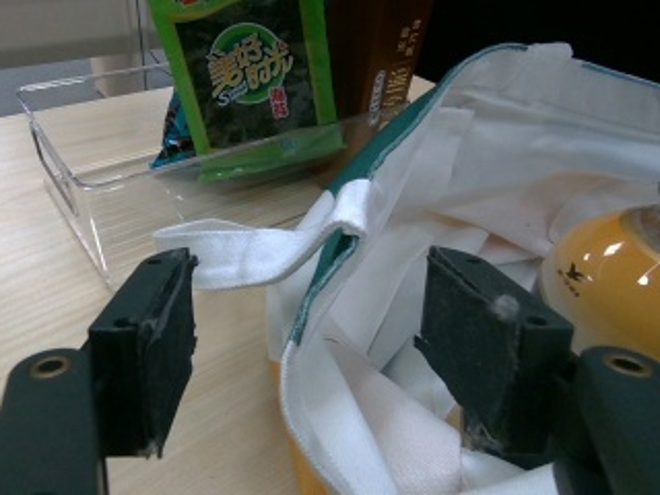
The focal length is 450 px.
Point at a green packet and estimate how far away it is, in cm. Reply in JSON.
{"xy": [246, 46], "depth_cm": 29.9}
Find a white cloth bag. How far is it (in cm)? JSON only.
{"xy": [543, 139], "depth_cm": 26.2}
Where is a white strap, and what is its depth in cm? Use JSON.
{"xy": [248, 254], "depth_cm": 17.2}
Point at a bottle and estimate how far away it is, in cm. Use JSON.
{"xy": [625, 275], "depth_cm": 12.4}
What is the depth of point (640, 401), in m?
0.06
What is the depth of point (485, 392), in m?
0.08
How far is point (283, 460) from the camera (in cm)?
20.7
